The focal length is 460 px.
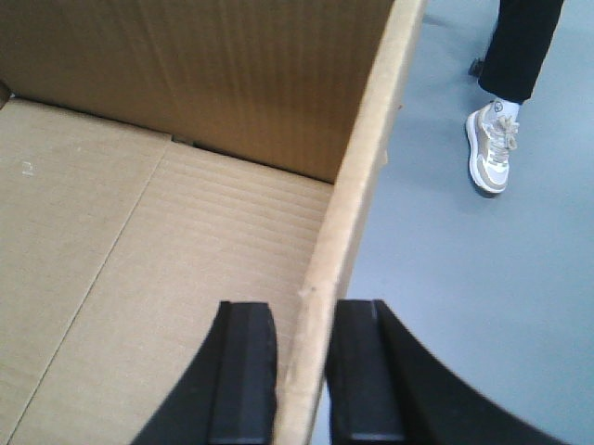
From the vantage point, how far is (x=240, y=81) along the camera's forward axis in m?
0.261

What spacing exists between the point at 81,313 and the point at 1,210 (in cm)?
9.7

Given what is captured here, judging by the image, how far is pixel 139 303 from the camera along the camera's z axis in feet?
0.923

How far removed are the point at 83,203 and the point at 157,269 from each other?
0.274 ft

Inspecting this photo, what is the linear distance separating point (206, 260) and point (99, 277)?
72mm

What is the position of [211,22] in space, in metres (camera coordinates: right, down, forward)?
(-0.044, -0.095, 0.240)

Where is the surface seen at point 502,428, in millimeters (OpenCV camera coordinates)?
(29, 32, 65)

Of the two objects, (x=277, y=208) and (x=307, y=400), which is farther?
(x=277, y=208)

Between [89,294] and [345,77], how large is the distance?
0.686ft

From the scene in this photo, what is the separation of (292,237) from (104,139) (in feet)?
0.531

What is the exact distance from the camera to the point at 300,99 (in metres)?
0.255

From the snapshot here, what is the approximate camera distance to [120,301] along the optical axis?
0.285 meters

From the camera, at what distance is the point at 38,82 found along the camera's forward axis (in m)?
0.335

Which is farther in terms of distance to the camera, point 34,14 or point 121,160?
point 121,160

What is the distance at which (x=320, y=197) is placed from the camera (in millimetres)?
320

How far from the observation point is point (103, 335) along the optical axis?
0.912 ft

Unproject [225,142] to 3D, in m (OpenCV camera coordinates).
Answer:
(-0.048, -0.043, 0.313)

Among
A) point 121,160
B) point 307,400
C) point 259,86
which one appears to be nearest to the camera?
point 307,400

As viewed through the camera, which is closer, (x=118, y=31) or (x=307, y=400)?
(x=307, y=400)

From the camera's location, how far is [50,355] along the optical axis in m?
0.280

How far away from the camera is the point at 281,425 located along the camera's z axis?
90 mm

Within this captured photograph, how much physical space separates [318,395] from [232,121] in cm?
22.4

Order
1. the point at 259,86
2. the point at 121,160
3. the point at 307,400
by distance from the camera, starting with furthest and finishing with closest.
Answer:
the point at 121,160 > the point at 259,86 > the point at 307,400
